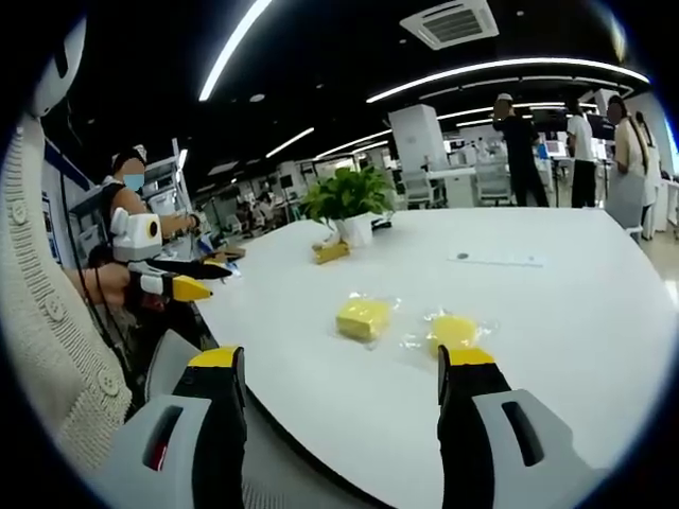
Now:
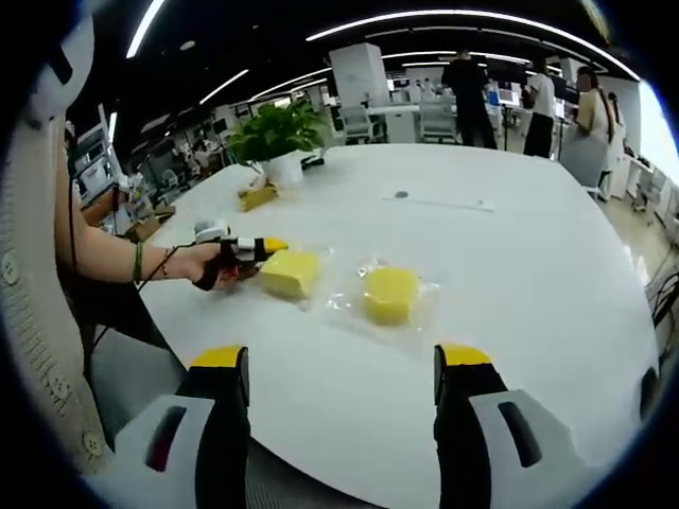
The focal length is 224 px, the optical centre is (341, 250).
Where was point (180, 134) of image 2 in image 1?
[246, 183]
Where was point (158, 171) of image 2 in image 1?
[222, 214]
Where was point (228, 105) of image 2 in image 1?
[294, 162]
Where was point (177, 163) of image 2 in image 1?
[242, 211]
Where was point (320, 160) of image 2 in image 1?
[388, 223]
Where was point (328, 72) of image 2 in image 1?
[388, 134]
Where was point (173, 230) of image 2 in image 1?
[242, 271]
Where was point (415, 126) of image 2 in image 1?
[472, 189]
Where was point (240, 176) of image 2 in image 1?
[314, 231]
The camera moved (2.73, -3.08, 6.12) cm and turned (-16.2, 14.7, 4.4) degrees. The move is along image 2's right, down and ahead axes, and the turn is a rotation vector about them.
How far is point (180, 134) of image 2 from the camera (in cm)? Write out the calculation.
Same point in image 1: (246, 183)
Lens distortion: too large to triangulate
Depth ≈ 416.6 cm
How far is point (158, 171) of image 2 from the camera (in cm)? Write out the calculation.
Same point in image 1: (222, 214)
Lens distortion: too large to triangulate
Depth ≈ 409.6 cm
